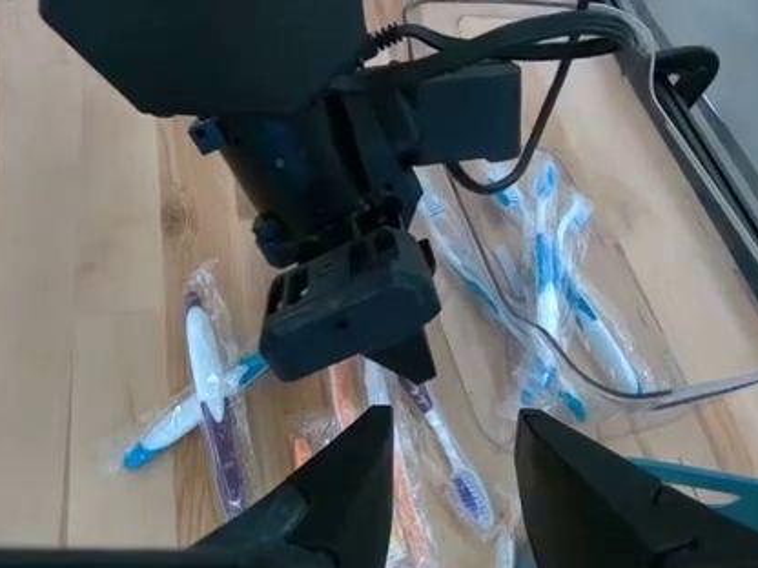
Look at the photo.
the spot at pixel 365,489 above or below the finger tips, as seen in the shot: below
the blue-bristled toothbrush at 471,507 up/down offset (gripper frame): 13 cm down
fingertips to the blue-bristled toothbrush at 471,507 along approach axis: 15 cm
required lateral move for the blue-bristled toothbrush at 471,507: right
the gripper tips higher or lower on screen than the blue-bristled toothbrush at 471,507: higher
